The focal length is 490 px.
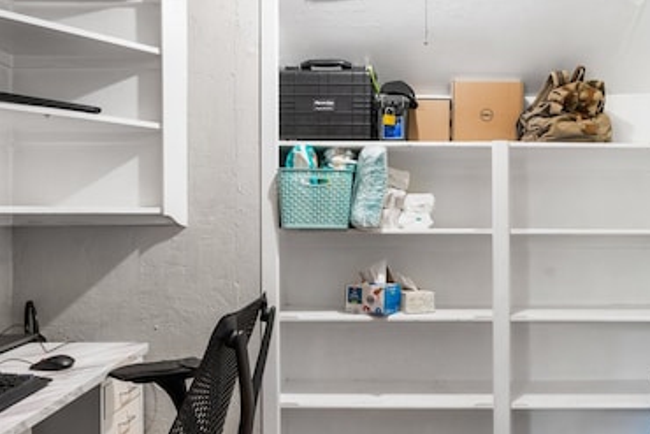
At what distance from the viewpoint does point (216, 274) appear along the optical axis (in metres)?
2.00

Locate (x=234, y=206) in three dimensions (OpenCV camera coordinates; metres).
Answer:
(-0.35, -0.04, 2.00)

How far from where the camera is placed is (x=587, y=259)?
2147 mm

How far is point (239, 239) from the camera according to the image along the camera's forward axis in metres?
1.99

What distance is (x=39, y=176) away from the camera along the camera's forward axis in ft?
6.74

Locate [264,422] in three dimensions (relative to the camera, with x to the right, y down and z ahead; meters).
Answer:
(-0.23, 0.81, 1.93)

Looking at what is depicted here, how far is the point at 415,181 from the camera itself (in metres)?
2.24

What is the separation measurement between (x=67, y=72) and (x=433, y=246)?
1.66 meters

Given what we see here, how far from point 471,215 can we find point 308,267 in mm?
807

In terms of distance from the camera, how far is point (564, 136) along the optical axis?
1891 millimetres

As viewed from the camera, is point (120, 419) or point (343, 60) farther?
point (343, 60)

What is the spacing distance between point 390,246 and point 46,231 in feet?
4.64

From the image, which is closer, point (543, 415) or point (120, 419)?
point (120, 419)

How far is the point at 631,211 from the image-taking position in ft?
7.01

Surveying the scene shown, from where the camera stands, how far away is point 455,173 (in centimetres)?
223

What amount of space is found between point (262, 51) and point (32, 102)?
2.63ft

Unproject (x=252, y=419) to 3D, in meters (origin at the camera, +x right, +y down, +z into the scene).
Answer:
(-0.14, 0.41, 1.00)

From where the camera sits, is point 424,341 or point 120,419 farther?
point 424,341

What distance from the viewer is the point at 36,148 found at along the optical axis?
81.1 inches

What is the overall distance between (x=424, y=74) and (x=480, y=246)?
2.75 feet

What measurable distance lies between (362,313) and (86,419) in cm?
101
